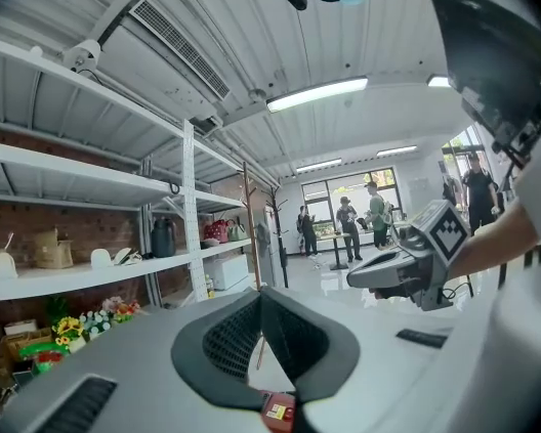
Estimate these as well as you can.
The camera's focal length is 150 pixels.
<question>Can you tell me whether the spot at 396,201 or the spot at 144,288 is closer to the camera?</question>
<answer>the spot at 144,288</answer>
<question>So how far away from us is the spot at 267,186 in this picture in m?</question>
<answer>around 5.08 meters</answer>
<question>Between the spot at 343,261 and the spot at 251,126, which is nearer the lens?</question>
<answer>the spot at 251,126</answer>
<question>Would you say the spot at 185,94 is behind the spot at 345,101, depth-wise, from the camera's view? True or false?</question>
<answer>false</answer>
<question>Distance between the spot at 345,101 and the spot at 267,186 please
(Unit: m)</question>
<answer>around 3.43 meters</answer>
<question>how far away is the spot at 185,94 from the spot at 396,201
(Unit: m)</question>
<answer>around 6.35 meters</answer>
<question>need distance the spot at 251,126 to the spot at 343,261
(Unit: m)</question>
<answer>around 3.65 meters</answer>
